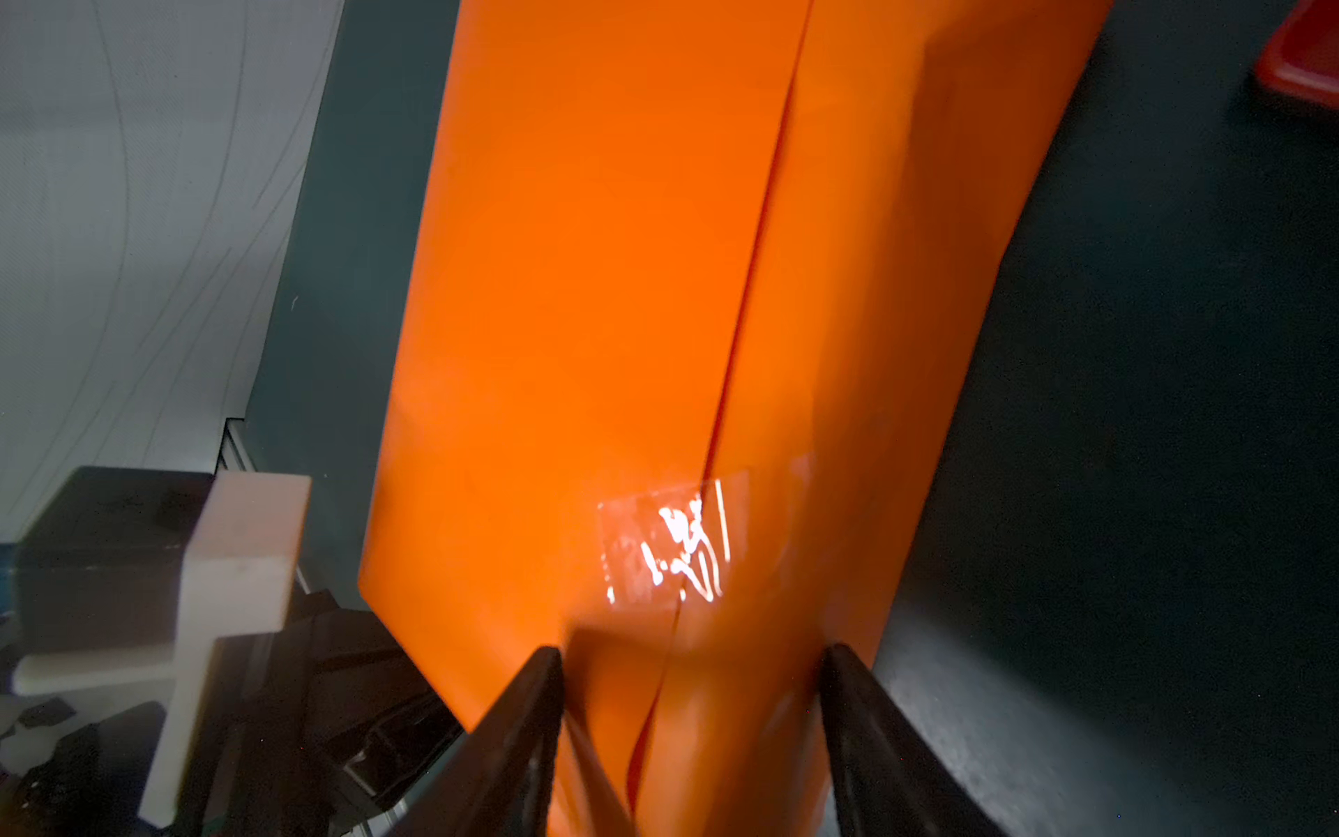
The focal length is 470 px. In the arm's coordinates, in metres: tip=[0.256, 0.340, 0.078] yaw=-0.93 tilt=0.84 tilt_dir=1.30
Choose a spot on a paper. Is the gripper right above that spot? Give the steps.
Paper: at (616, 290)
Where the gripper would land: (680, 670)
Error right in the picture ≈ -0.001 m
Error up in the picture ≈ 0.069 m
Picture right, in the arm's axes = (cos(yaw), sin(yaw)) = (cos(-0.93), sin(-0.93)) = (0.598, -0.802)
Picture up, in the arm's axes = (-sin(yaw), cos(yaw)) = (0.802, 0.598)
Move = error right × picture right + error up × picture up = -0.001 × (0.598, -0.802) + 0.069 × (0.802, 0.598) = (0.055, 0.042) m
Goal = tip + move = (0.256, 0.340) + (0.055, 0.042) = (0.311, 0.382) m
Distance to move = √(0.055² + 0.042²) = 0.069 m
Lined up (within 0.02 m)? 0.069 ≥ 0.02, so no
